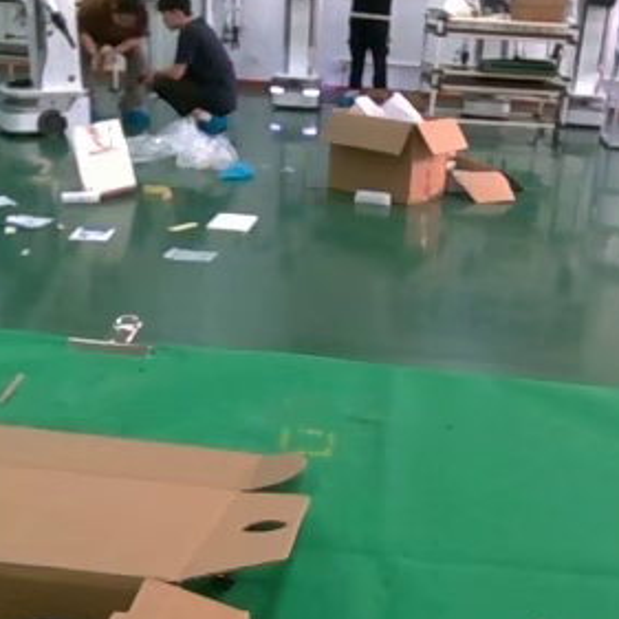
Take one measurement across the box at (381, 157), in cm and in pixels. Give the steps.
Physical size ≈ 56.8 cm
Edges: (330, 153), (447, 163)
Size in the image = sqrt((447 - 330)^2 + (163 - 153)^2) = 117 px
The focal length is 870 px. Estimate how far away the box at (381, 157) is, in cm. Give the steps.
Depth = focal length * physical size / size in the image = 870 * 56.8 / 117 = 422.4 cm
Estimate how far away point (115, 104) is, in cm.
496.1
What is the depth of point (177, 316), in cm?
283.9
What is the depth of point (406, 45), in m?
5.629
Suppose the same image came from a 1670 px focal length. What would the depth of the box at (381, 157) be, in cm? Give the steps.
Depth = focal length * physical size / size in the image = 1670 * 56.8 / 117 = 810.7 cm
